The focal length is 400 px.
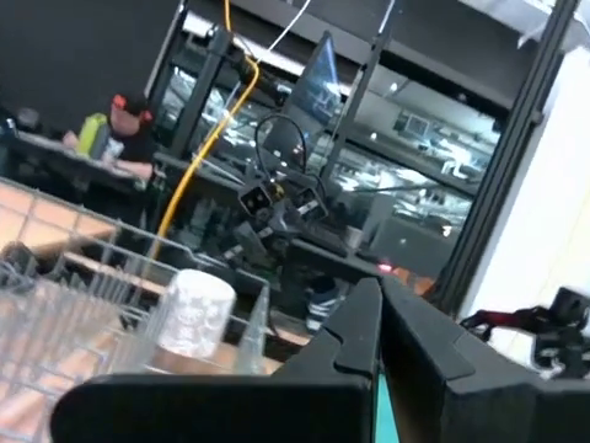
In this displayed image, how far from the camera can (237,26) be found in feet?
10.605

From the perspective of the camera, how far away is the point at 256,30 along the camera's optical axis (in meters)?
3.232

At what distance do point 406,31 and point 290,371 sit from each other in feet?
12.256

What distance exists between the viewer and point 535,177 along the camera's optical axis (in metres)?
3.054

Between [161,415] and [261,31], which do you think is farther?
[261,31]

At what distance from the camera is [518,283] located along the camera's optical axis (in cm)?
305.8

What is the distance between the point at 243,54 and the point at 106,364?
974 mm

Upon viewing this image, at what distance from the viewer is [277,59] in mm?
3227

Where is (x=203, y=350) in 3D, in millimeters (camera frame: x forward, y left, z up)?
(580, 129, -184)

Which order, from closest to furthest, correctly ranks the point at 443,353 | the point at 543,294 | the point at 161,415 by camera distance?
1. the point at 161,415
2. the point at 443,353
3. the point at 543,294

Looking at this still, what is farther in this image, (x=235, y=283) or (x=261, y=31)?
(x=261, y=31)

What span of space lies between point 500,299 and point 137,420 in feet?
11.640

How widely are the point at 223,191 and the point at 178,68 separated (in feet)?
8.739

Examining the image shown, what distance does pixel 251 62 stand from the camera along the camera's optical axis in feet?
4.228

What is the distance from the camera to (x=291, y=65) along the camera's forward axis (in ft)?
10.574

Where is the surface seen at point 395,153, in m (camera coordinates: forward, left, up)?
(3.511, -0.905, 0.612)

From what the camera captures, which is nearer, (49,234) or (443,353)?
(443,353)

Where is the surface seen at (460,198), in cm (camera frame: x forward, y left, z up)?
(351.4, -151.6, 20.8)

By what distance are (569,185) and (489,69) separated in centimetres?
119.7

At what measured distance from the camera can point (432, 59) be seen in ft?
10.810

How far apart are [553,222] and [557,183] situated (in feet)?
1.013

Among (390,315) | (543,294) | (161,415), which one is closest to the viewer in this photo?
(161,415)

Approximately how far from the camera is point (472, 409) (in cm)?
4.6
